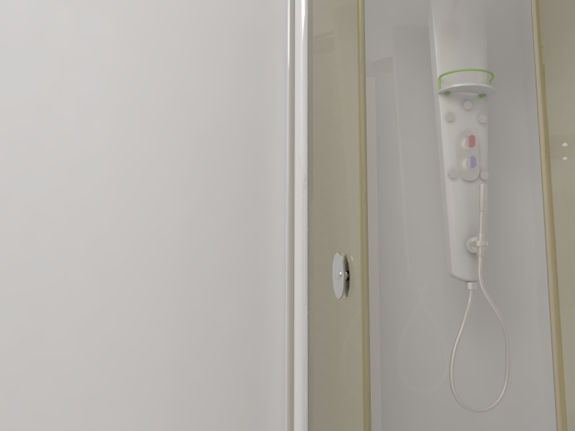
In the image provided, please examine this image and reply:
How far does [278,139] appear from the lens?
2.07 meters

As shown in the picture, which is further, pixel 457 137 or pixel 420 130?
pixel 420 130

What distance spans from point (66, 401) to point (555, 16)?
1609 mm

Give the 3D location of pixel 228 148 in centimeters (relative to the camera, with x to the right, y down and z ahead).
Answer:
(-19, -21, 204)

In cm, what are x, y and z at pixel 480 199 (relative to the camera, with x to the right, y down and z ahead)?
(56, -5, 186)

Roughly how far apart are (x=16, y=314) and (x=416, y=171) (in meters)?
1.32

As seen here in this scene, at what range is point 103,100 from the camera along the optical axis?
1978 mm

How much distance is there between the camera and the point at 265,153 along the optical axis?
2.06 metres

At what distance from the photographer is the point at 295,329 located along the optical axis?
165 centimetres

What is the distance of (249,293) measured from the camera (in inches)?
78.3

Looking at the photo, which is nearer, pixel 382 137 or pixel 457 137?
pixel 457 137

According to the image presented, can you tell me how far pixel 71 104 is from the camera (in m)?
1.96

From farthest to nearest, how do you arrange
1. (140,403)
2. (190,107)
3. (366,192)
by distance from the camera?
(190,107) > (140,403) > (366,192)

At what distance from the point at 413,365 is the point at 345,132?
2.87 feet

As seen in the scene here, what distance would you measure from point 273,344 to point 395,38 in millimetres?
1105

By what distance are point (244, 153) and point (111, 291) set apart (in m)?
0.59

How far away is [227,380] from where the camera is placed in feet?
6.37

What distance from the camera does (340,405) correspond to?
149 cm

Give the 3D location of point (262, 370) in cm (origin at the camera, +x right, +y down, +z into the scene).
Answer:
(-8, 47, 197)

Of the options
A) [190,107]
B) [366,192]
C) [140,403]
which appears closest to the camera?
[366,192]

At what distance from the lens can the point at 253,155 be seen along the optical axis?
2050 mm

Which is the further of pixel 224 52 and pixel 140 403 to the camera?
pixel 224 52

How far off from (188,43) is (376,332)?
3.62 ft
